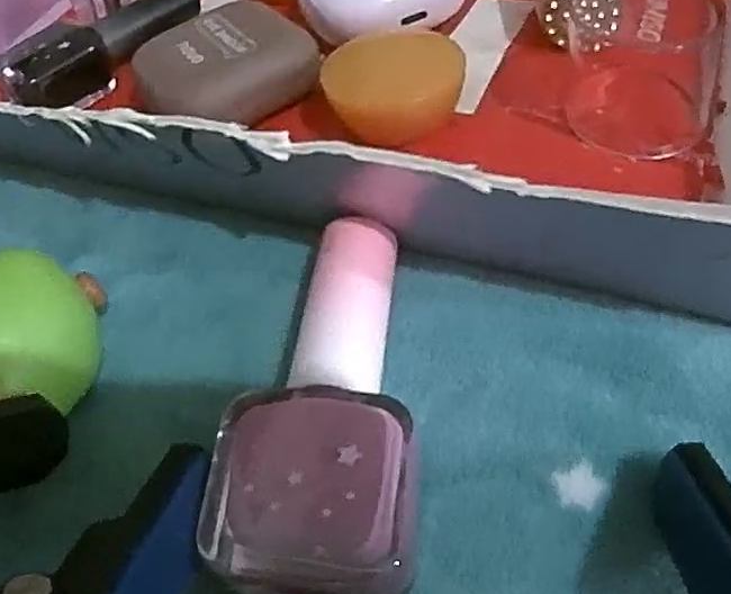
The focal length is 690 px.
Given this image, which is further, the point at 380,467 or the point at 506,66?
the point at 506,66

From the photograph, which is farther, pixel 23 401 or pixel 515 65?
pixel 515 65

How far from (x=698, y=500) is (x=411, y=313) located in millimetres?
74

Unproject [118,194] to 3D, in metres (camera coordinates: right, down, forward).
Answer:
(-0.070, -0.028, 0.184)

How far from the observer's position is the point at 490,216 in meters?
0.12

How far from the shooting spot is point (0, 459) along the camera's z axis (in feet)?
0.37

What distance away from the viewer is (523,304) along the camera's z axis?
143 mm

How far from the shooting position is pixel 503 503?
119 millimetres

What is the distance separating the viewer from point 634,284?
0.425 ft

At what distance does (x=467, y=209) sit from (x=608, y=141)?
64 millimetres

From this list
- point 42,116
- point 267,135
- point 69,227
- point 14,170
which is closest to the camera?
point 267,135

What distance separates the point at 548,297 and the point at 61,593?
0.11 m

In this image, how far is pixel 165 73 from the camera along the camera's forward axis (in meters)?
0.18

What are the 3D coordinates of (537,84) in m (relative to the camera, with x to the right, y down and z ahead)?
(0.047, -0.059, 0.183)

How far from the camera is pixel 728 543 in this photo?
7.8 centimetres

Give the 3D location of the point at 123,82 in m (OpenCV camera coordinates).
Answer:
(-0.083, -0.071, 0.215)

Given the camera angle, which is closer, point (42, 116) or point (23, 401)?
point (23, 401)

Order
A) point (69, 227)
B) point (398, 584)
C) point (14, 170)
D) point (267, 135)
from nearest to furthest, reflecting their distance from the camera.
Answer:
point (398, 584), point (267, 135), point (69, 227), point (14, 170)

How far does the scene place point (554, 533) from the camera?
114mm

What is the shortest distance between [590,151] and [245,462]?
11.3 centimetres

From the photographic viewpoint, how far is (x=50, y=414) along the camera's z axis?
12.1 centimetres

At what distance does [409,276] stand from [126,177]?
0.266ft

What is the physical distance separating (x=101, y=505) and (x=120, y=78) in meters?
0.15
